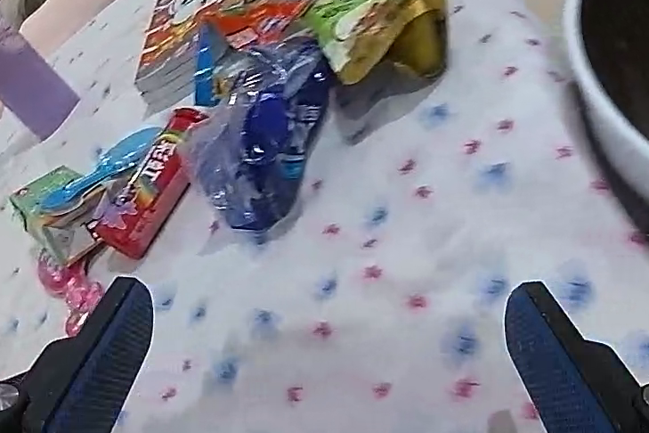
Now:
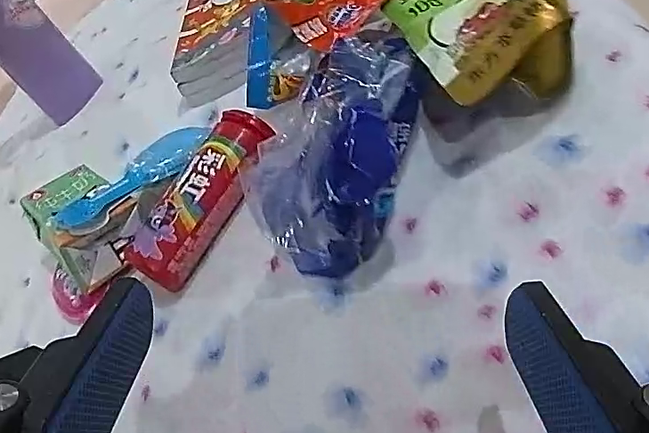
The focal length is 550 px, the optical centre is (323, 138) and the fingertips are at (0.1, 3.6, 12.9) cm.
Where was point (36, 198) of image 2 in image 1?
[22, 194]
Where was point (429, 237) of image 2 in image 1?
[330, 193]
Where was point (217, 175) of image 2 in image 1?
[170, 160]
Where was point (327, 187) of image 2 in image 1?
[242, 152]
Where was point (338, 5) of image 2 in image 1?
[268, 17]
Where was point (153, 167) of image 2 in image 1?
[119, 160]
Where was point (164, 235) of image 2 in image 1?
[126, 210]
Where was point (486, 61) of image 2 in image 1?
[368, 49]
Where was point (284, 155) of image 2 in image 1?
[209, 130]
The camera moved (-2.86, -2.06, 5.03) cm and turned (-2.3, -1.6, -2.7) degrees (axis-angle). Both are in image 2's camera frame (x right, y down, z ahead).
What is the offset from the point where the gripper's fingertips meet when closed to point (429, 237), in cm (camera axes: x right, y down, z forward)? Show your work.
In image 1: (330, 193)
Lens distortion: small
Corrected for the turn = (330, 193) rotated by (2.3, 1.6, 2.7) degrees = (343, 171)
Parallax in x = 343 − 429 = -86 px
Pixels from centre = 343 − 323 = 20 px
Depth = (focal length × move right − pixels from centre × move ahead) / parallax = (550 × (-2.86) − 20 × 5.03) / (-86) = (-1573 − 100.6) / (-86) = -1673.6 / (-86) = 19.5 cm
Right of the camera = (x − centre x) × depth / focal length = (429 − 323) × 19.5 / 550 = 3.8 cm
Down from the camera = (y − centre y) × depth / focal length = (237 − 138) × 19.5 / 550 = 3.5 cm
From the fingertips = (right, down, depth) − fingertips = (3.8, 3.5, 19.5) − (0.1, 3.6, 12.9) = (3.7, -0.1, 6.6) cm
Is that point where the fingertips would close? no
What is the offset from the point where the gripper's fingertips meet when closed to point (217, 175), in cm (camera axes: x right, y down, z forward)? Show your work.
In image 1: (170, 160)
Lens distortion: small
Corrected for the turn = (170, 160) rotated by (2.3, 1.6, 2.7) degrees = (186, 131)
Parallax in y = 131 − 175 = -44 px
Pixels from centre = 131 − 138 = -7 px
Depth = (focal length × move down − pixels from centre × move ahead) / parallax = (550 × (-2.06) − (-7) × 5.03) / (-44) = (-1133 − (-35.21)) / (-44) = -1097.79 / (-44) = 24.9 cm
Right of the camera = (x − centre x) × depth / focal length = (217 − 323) × 24.9 / 550 = -4.8 cm
Down from the camera = (y − centre y) × depth / focal length = (175 − 138) × 24.9 / 550 = 1.7 cm
From the fingertips = (right, down, depth) − fingertips = (-4.8, 1.7, 24.9) − (0.1, 3.6, 12.9) = (-4.9, -1.9, 12.0) cm
Is that point where the fingertips would close? no
